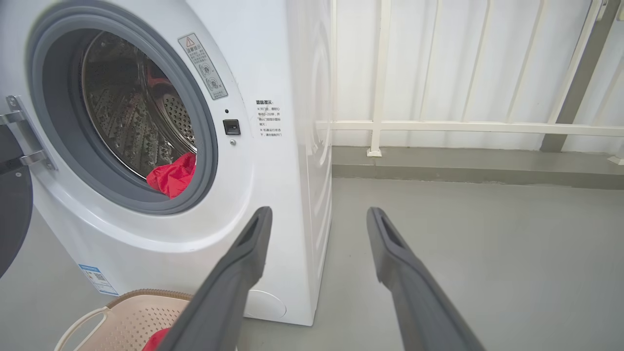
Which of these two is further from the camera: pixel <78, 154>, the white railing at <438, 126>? The white railing at <438, 126>
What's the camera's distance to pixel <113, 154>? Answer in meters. 0.49m
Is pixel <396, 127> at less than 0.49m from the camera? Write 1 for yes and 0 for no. 0
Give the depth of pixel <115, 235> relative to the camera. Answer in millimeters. 478mm
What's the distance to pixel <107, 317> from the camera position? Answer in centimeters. 45cm
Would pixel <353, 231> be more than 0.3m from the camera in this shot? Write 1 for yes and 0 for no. 1
